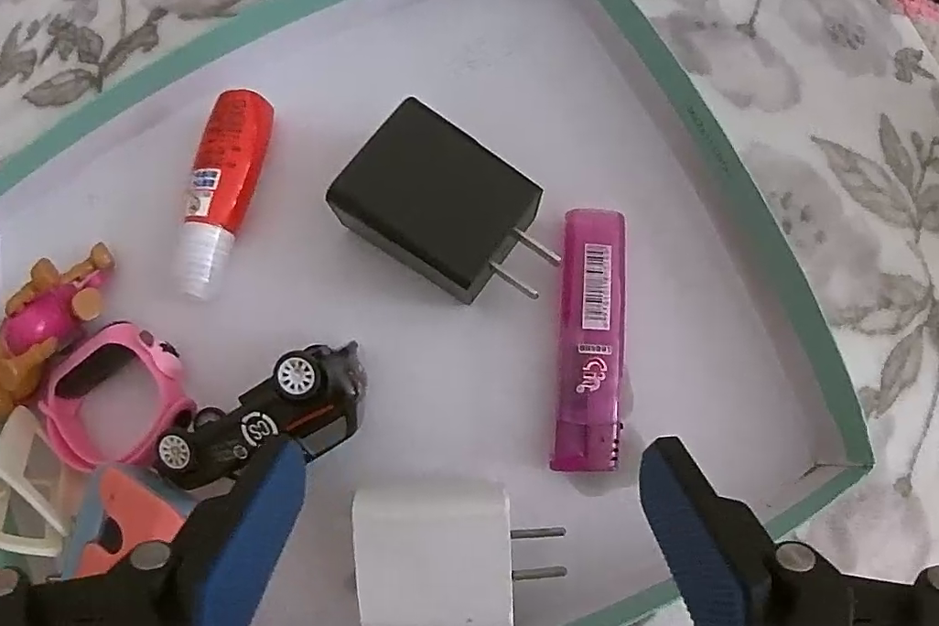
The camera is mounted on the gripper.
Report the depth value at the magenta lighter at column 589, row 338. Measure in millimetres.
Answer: ~161 millimetres
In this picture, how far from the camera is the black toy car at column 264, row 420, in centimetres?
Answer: ~14.1 centimetres
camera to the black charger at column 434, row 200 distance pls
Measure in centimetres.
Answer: ~15.7 centimetres
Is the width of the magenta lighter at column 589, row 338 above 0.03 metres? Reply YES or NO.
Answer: NO
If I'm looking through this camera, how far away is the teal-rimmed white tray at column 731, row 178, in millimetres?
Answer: ~162 millimetres
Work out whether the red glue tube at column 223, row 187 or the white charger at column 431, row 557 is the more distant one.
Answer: The red glue tube
